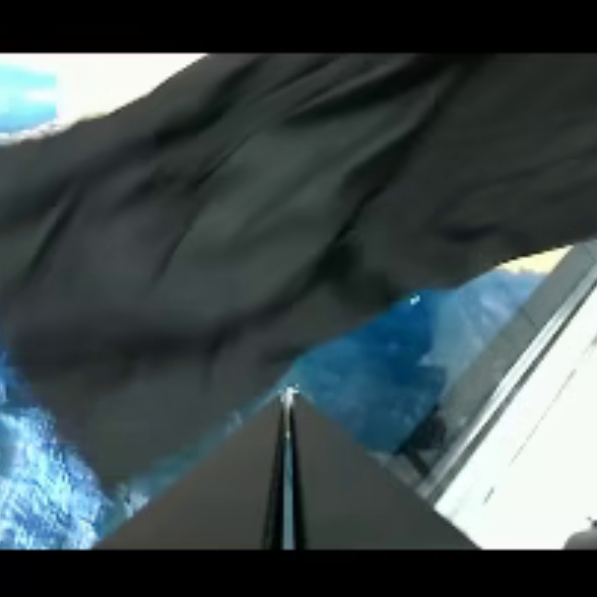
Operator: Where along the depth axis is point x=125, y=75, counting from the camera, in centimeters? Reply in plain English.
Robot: The range from the camera to point x=125, y=75 is 71.0 centimetres.
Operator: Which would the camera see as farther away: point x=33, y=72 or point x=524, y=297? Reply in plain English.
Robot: In terms of distance to the camera, between point x=33, y=72 and point x=524, y=297 the larger belongs to point x=524, y=297.
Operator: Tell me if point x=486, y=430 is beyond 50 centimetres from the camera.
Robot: yes
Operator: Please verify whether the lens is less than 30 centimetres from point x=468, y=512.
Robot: no
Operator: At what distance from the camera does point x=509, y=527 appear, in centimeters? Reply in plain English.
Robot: The z-distance from the camera to point x=509, y=527 is 71.1 centimetres.
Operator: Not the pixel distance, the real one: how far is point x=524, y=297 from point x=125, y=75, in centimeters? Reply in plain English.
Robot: The real-world distance between point x=524, y=297 and point x=125, y=75 is approximately 51.9 centimetres.
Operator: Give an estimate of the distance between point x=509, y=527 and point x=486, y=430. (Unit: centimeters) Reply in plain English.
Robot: A string stretched from point x=509, y=527 to point x=486, y=430 would measure 10.0 centimetres.
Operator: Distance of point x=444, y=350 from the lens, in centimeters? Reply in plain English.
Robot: In this image, the depth of point x=444, y=350 is roughly 77.4 centimetres.
